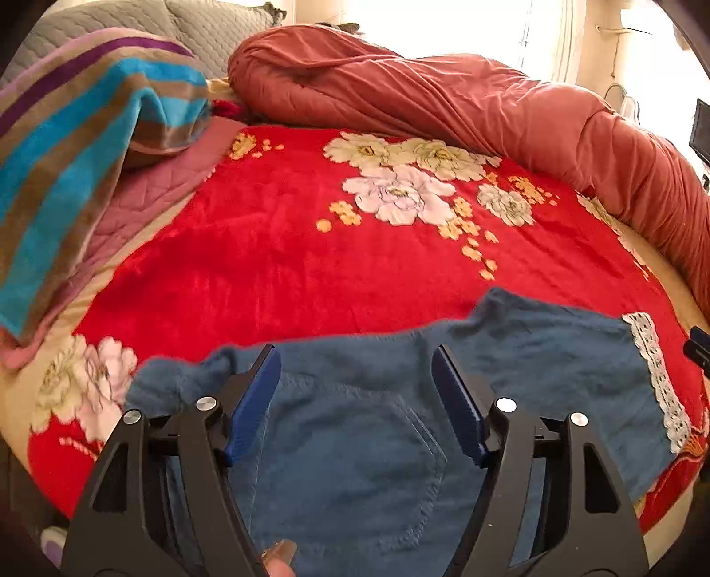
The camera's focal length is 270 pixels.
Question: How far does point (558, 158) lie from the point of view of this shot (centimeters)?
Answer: 45.1 cm

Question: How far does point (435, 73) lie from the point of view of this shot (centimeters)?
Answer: 47.9 cm

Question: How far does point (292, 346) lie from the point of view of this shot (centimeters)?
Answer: 17.2 cm

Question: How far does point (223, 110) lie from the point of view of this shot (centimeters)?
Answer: 50.4 cm

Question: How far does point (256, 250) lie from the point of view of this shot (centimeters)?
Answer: 26.6 cm

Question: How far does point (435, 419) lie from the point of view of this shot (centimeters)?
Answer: 15.1 cm

